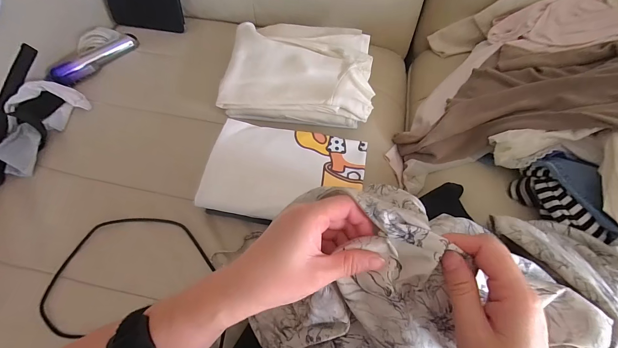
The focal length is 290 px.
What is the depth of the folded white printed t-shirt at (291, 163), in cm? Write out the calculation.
Edge pixels: (206, 163), (362, 187)
Real size ≈ 25.3 cm
Size in the image = sqrt((362 - 206)^2 + (187 - 163)^2) = 158 px
Distance from the camera = focal length * real size / size in the image = 290 * 25.3 / 158 = 46.4 cm
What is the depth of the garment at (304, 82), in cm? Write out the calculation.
Edge pixels: (221, 79), (374, 94)
Real size ≈ 30.3 cm
Size in the image = sqrt((374 - 221)^2 + (94 - 79)^2) = 154 px
Distance from the camera = focal length * real size / size in the image = 290 * 30.3 / 154 = 57.1 cm
